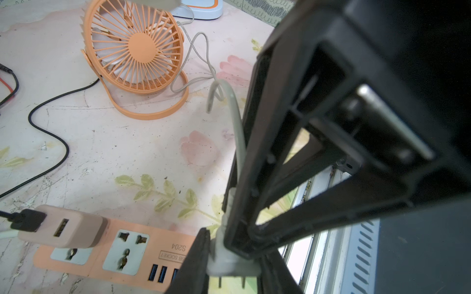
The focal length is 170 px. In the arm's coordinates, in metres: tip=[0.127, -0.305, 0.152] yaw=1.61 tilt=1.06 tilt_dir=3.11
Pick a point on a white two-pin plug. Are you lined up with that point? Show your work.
White two-pin plug: at (227, 262)
Spot straight below the gripper: (232, 236)
Offset right in the picture ≈ -0.005 m
Offset up in the picture ≈ -0.012 m
Picture right, in the arm's axes = (cos(yaw), sin(yaw)) = (cos(1.61), sin(1.61)) = (-0.039, 0.999)
Picture up, in the arm's axes = (-sin(yaw), cos(yaw)) = (-0.999, -0.039)
Move = offset right × picture right + offset up × picture up = -0.005 × (-0.039, 0.999) + (-0.012) × (-0.999, -0.039) = (0.012, -0.005) m
New position = tip + move = (0.127, -0.305) + (0.012, -0.005) = (0.139, -0.310) m
Distance to move = √(0.012² + (-0.005)²) = 0.013 m
Lined up (within 0.02 m)? 0.013 < 0.02, so yes
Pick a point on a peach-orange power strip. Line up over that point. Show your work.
Peach-orange power strip: at (155, 239)
Spot straight below the gripper: (232, 236)
Offset right in the picture ≈ -0.071 m
Offset up in the picture ≈ 0.007 m
Picture right, in the arm's axes = (cos(yaw), sin(yaw)) = (cos(1.61), sin(1.61)) = (-0.039, 0.999)
Picture up, in the arm's axes = (-sin(yaw), cos(yaw)) = (-0.999, -0.039)
Move = offset right × picture right + offset up × picture up = -0.071 × (-0.039, 0.999) + 0.007 × (-0.999, -0.039) = (-0.004, -0.071) m
New position = tip + move = (0.127, -0.305) + (-0.004, -0.071) = (0.123, -0.376) m
Distance to move = √((-0.004)² + (-0.071)²) = 0.071 m
Lined up to begin with (within 0.02 m)? 0.071 ≥ 0.02, so no
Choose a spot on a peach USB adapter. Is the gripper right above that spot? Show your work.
Peach USB adapter: at (64, 226)
Spot straight below the gripper: (232, 236)
Offset right in the picture ≈ -0.134 m
Offset up in the picture ≈ 0.010 m
Picture right, in the arm's axes = (cos(yaw), sin(yaw)) = (cos(1.61), sin(1.61)) = (-0.039, 0.999)
Picture up, in the arm's axes = (-sin(yaw), cos(yaw)) = (-0.999, -0.039)
Move = offset right × picture right + offset up × picture up = -0.134 × (-0.039, 0.999) + 0.010 × (-0.999, -0.039) = (-0.005, -0.134) m
New position = tip + move = (0.127, -0.305) + (-0.005, -0.134) = (0.122, -0.439) m
Distance to move = √((-0.005)² + (-0.134)²) = 0.134 m
Lined up (within 0.02 m)? 0.134 ≥ 0.02, so no
